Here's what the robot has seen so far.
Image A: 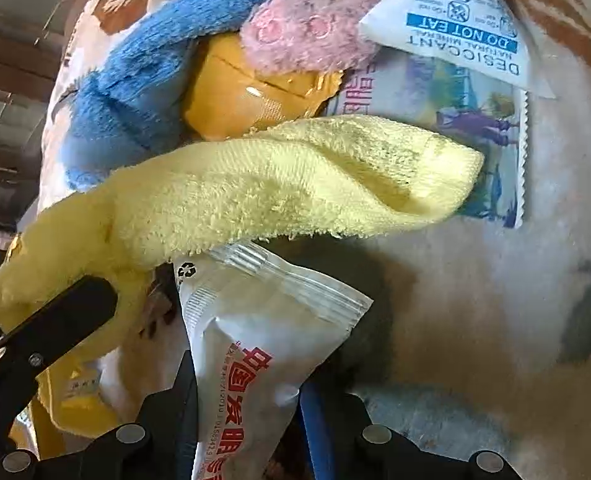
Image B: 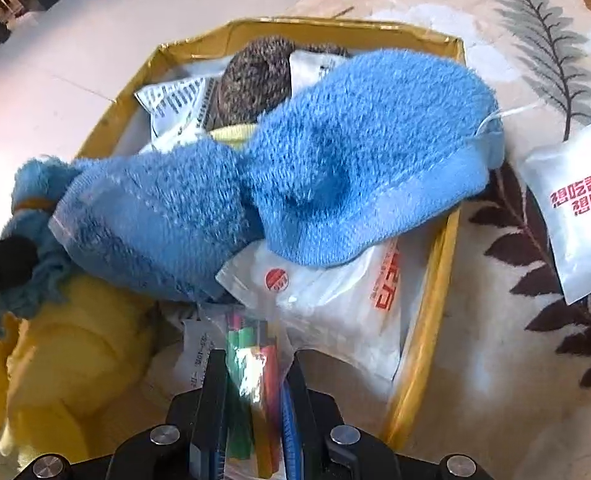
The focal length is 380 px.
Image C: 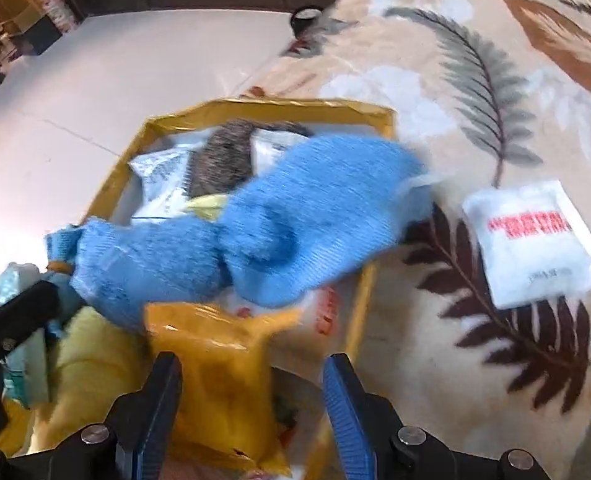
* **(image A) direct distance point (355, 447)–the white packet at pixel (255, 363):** 1.5in
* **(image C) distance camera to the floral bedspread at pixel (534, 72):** 9.8in
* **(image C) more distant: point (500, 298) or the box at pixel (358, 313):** point (500, 298)
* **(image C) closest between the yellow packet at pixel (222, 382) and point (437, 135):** the yellow packet at pixel (222, 382)
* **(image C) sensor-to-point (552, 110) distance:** 9.0in
